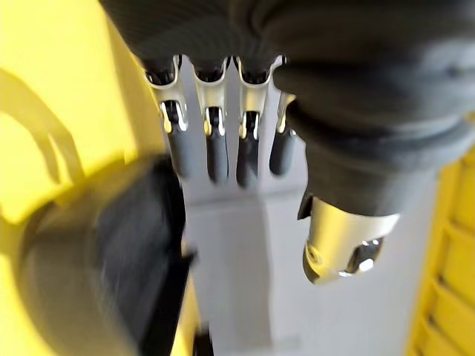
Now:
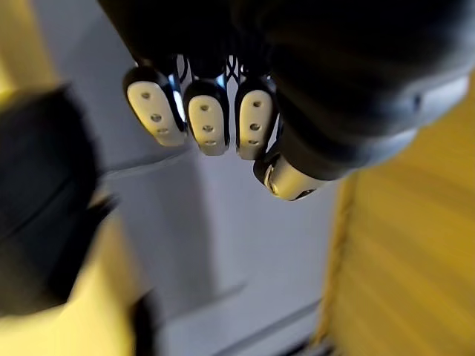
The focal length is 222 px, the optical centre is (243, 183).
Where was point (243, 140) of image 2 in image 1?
moved
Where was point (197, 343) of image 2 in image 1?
out of view
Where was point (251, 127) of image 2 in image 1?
moved
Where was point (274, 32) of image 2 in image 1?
on the gripper
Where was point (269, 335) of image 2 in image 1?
out of view
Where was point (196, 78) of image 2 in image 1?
on the gripper
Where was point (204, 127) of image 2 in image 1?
moved
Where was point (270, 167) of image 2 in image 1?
on the gripper
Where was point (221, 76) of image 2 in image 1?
on the gripper
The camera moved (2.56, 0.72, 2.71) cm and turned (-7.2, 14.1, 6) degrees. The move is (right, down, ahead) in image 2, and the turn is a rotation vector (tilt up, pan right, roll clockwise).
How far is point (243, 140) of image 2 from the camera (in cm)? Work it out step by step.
In image 1: it moved, so can't triangulate
Depth ≈ 11.6 cm
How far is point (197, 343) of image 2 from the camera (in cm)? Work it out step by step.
In image 1: out of view, so can't triangulate
Depth ≈ 110.9 cm
